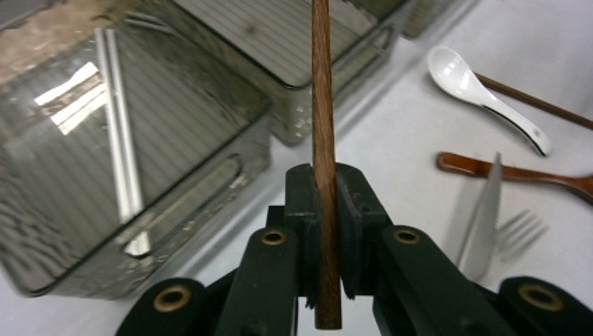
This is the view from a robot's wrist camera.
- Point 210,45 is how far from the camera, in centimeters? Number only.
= 21.9
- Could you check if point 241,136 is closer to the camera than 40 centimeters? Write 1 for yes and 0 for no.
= 1
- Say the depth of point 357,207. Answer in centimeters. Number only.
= 7.9
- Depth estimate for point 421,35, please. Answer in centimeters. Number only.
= 32.1
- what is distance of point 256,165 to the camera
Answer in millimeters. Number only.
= 224
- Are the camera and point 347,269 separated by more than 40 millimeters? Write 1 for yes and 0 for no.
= 1
